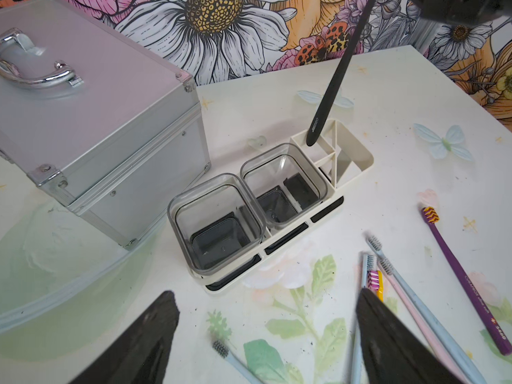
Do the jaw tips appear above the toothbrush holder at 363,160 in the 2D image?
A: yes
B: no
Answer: B
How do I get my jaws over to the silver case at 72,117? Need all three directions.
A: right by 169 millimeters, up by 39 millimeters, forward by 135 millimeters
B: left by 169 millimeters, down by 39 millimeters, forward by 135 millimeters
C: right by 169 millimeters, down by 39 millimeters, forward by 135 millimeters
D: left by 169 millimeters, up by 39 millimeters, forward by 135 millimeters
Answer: D
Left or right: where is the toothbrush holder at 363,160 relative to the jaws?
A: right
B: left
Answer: A
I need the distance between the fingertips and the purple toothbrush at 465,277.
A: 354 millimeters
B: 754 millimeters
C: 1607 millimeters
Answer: A
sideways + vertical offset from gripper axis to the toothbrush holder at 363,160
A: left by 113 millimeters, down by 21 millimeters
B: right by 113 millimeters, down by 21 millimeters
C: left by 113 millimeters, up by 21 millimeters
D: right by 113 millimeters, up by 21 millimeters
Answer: B
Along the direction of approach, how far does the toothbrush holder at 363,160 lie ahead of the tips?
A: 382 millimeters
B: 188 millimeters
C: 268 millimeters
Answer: B
